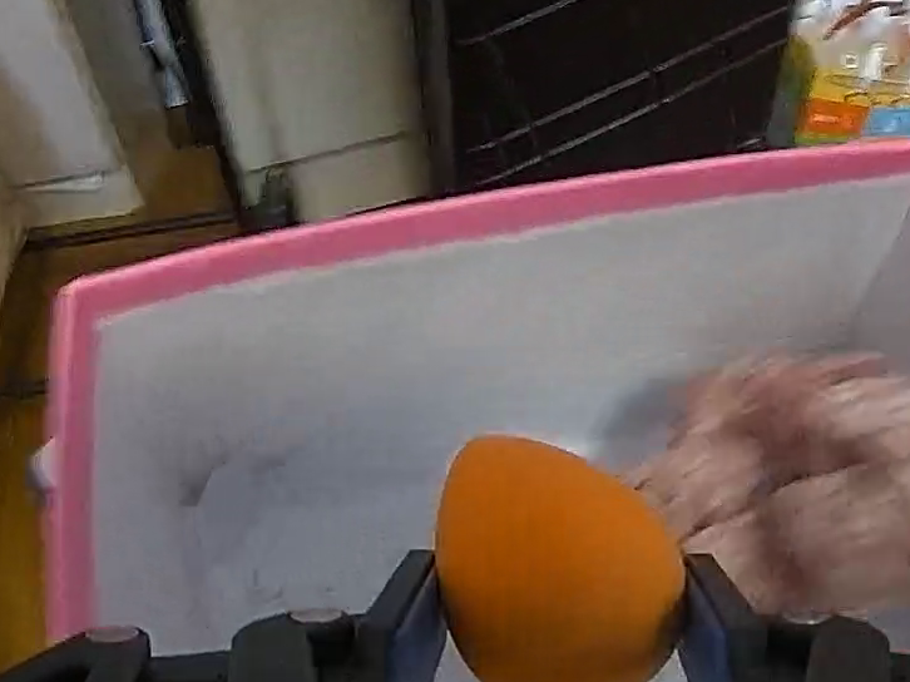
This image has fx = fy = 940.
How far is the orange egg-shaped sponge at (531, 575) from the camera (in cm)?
14.2
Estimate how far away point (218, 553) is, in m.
0.246
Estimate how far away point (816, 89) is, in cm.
109.9
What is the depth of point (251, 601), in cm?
24.2
